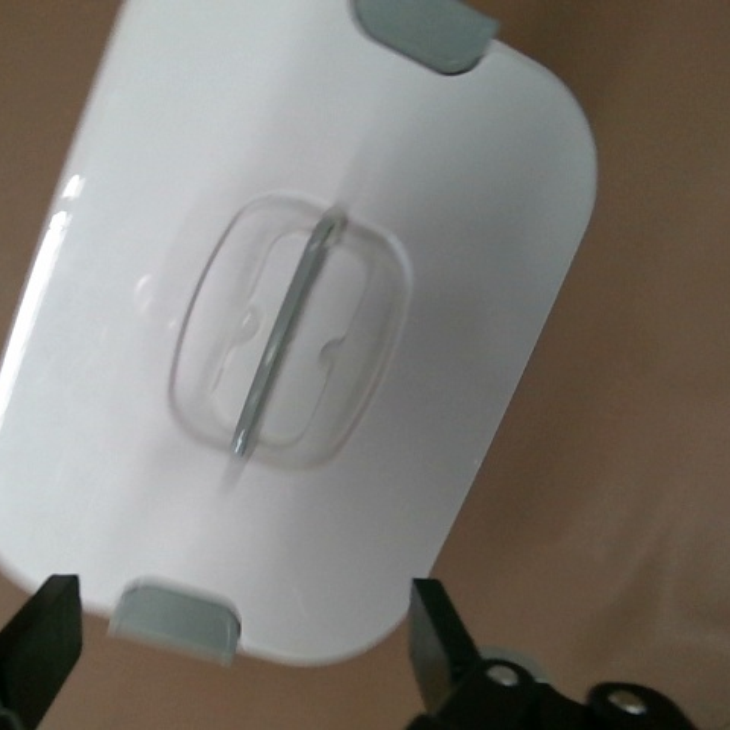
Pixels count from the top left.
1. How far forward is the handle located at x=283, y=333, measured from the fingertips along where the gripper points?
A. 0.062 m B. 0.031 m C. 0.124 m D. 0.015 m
C
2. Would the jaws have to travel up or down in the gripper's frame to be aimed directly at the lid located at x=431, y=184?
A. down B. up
B
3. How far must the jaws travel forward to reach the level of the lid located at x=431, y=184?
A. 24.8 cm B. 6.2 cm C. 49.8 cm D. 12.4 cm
D
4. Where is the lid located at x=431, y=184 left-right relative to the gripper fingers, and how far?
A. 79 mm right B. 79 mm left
A
